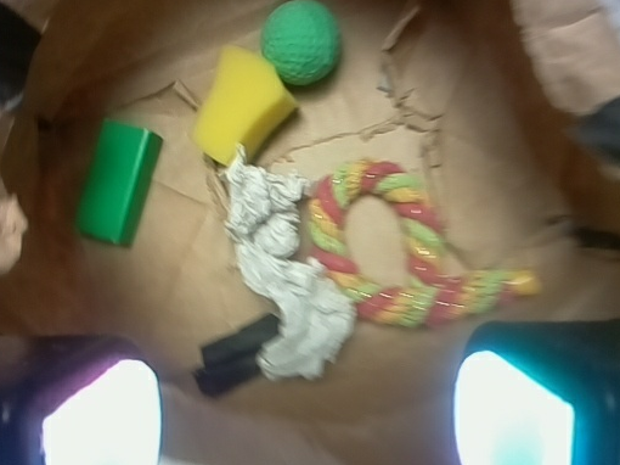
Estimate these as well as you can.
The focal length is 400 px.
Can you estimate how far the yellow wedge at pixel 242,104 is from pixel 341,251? 8.6 centimetres.
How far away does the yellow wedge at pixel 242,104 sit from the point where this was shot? 18.8 centimetres.
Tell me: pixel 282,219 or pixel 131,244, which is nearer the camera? Pixel 282,219.
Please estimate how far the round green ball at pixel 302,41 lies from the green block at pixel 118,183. 11.8 centimetres.
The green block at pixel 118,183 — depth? 20.4 centimetres.
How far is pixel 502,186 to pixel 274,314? 13.4 centimetres.
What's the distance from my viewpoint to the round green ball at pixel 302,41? 18.5 centimetres.
